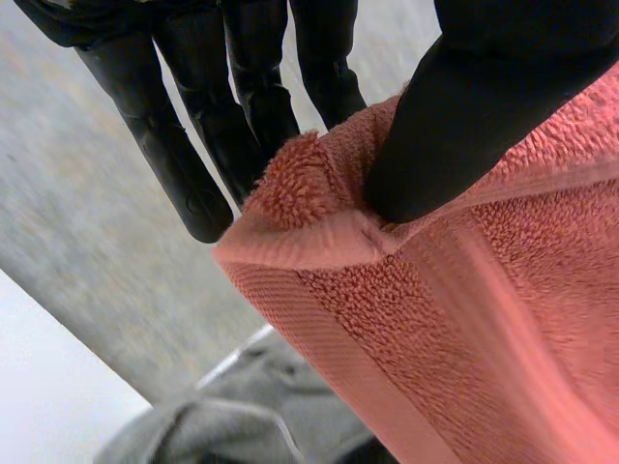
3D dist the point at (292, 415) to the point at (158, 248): 37.7 centimetres
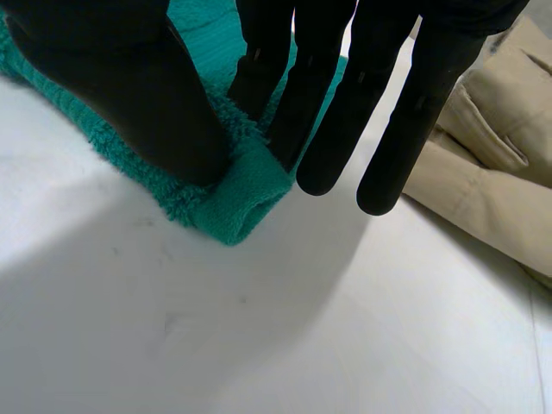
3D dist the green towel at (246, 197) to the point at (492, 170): 15.9 centimetres
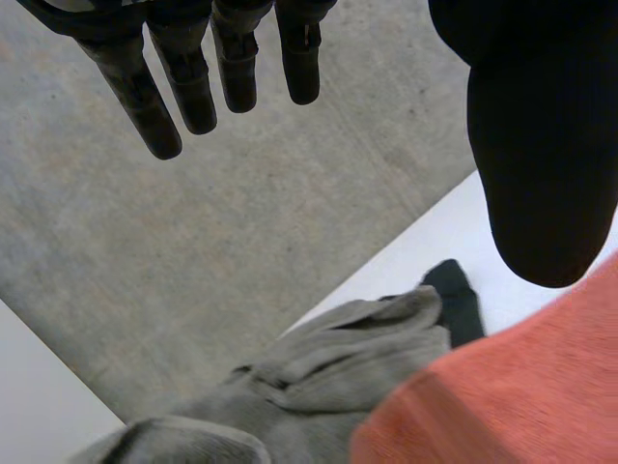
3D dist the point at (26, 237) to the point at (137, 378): 26.0 centimetres
